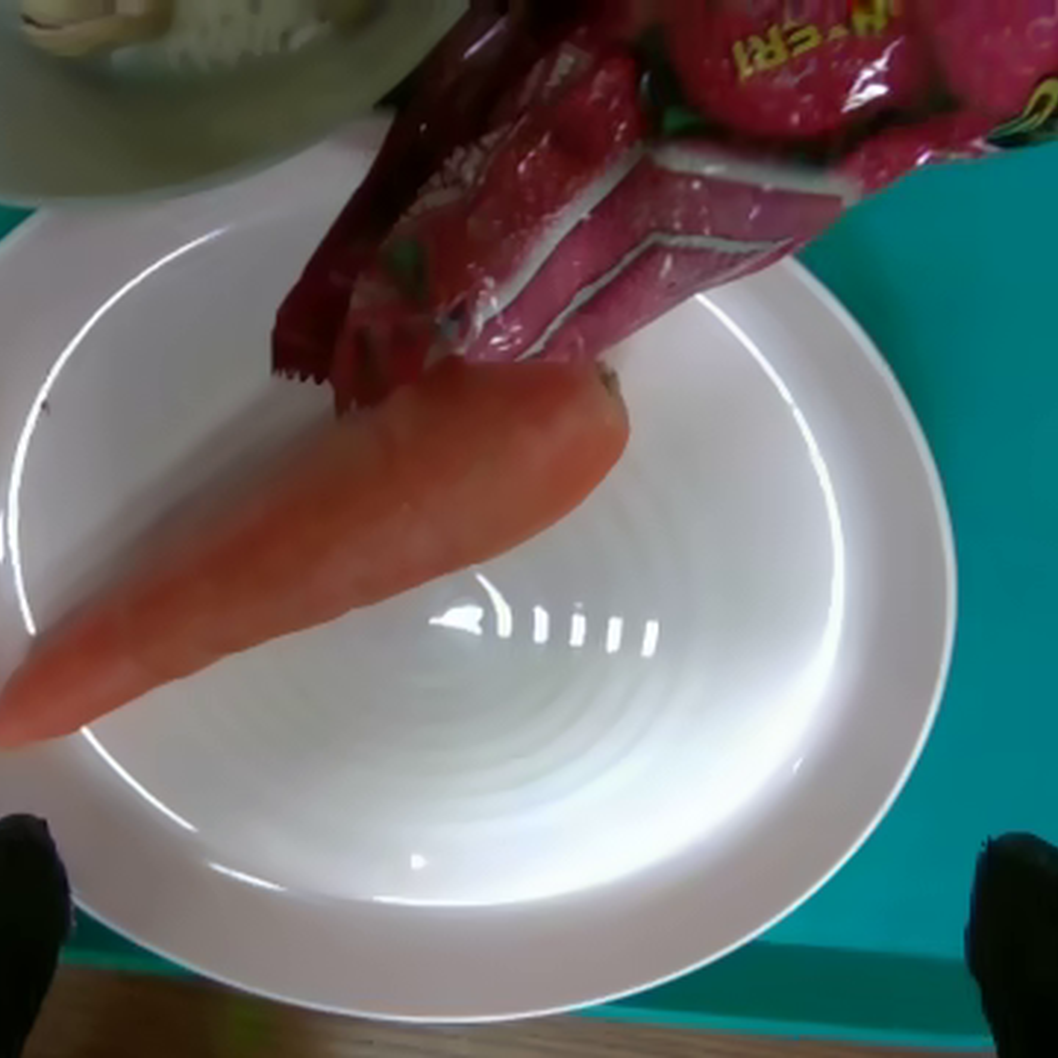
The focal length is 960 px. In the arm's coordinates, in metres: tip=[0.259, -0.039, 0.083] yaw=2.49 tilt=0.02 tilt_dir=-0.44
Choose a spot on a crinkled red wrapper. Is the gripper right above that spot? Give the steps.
Crinkled red wrapper: at (639, 142)
Spot straight below the gripper: (521, 569)
Error right in the picture ≈ 0.011 m
Error up in the picture ≈ 0.065 m
Picture right, in the arm's axes = (cos(yaw), sin(yaw)) = (cos(2.49), sin(2.49)) = (-0.795, 0.606)
Picture up, in the arm's axes = (-sin(yaw), cos(yaw)) = (-0.606, -0.795)
Move = error right × picture right + error up × picture up = 0.011 × (-0.795, 0.606) + 0.065 × (-0.606, -0.795) = (-0.048, -0.045) m
Target = tip + move = (0.259, -0.039) + (-0.048, -0.045) = (0.211, -0.084) m
Length of the move = √((-0.048)² + (-0.045)²) = 0.066 m
Lined up (within 0.02 m)? 0.066 ≥ 0.02, so no
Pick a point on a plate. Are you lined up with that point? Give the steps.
Plate: at (462, 812)
Spot straight below the gripper: (521, 569)
Error right in the picture ≈ -0.013 m
Error up in the picture ≈ -0.074 m
Picture right, in the arm's axes = (cos(yaw), sin(yaw)) = (cos(2.49), sin(2.49)) = (-0.795, 0.606)
Picture up, in the arm's axes = (-sin(yaw), cos(yaw)) = (-0.606, -0.795)
Move = error right × picture right + error up × picture up = -0.013 × (-0.795, 0.606) + (-0.074) × (-0.606, -0.795) = (0.055, 0.051) m
Target = tip + move = (0.259, -0.039) + (0.055, 0.051) = (0.314, 0.012) m
Length of the move = √(0.055² + 0.051²) = 0.075 m
Lined up (within 0.02 m)? 0.075 ≥ 0.02, so no
